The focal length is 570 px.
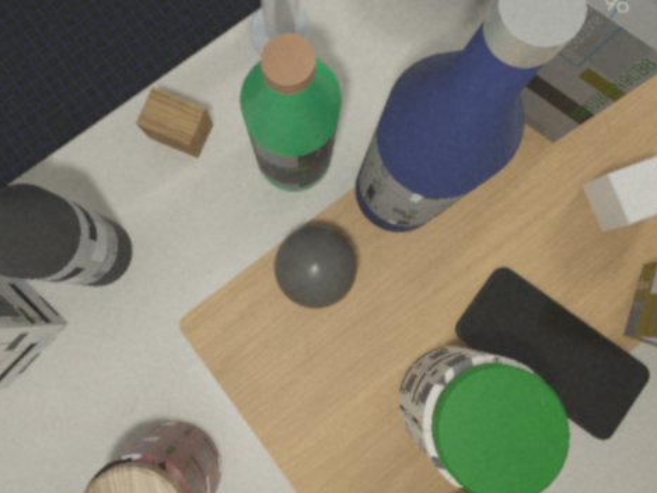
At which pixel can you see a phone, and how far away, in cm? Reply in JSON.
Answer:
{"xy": [555, 350], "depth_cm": 47.9}

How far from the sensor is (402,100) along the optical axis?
29.6cm

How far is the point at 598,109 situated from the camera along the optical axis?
427mm

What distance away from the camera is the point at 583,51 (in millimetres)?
384

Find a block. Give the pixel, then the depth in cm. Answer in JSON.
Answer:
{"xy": [175, 122], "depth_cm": 45.3}

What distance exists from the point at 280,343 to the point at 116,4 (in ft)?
3.438

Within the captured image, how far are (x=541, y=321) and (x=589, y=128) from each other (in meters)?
0.176

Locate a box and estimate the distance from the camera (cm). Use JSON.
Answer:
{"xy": [624, 16], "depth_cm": 34.6}

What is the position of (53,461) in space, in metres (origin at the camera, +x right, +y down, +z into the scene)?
(-0.228, 0.178, 0.460)

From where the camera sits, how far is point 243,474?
1.528 feet

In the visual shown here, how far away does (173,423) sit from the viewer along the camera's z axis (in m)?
0.454

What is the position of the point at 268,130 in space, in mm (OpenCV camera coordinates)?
(-38, -72, 351)

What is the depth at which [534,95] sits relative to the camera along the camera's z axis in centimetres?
46.3

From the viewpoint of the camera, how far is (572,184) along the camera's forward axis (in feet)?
1.655

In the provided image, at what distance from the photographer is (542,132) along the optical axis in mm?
502
